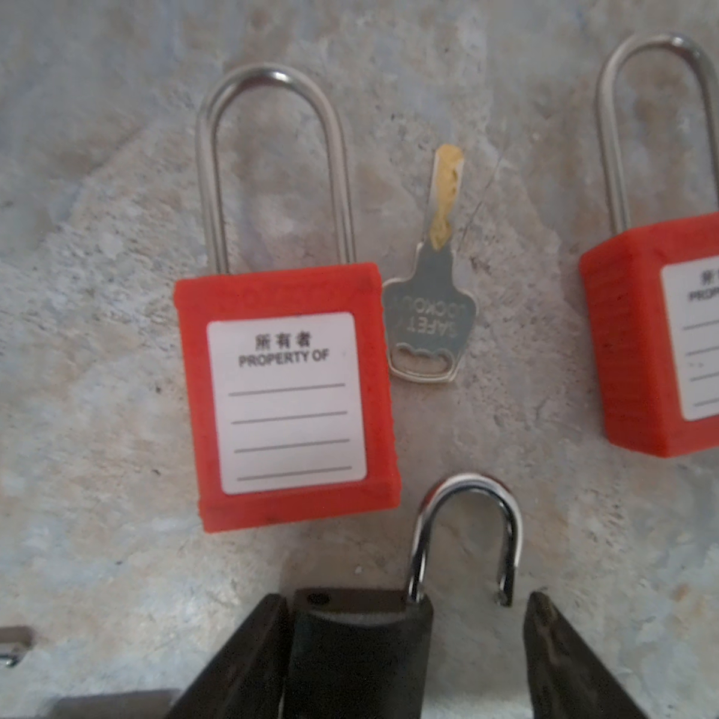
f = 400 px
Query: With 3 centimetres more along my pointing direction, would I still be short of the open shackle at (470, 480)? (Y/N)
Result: N
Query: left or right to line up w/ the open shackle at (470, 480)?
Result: Right
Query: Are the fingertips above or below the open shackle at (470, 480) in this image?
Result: Below
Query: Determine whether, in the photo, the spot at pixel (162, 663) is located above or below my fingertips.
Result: Below
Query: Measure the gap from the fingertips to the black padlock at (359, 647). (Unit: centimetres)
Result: 1.5 centimetres
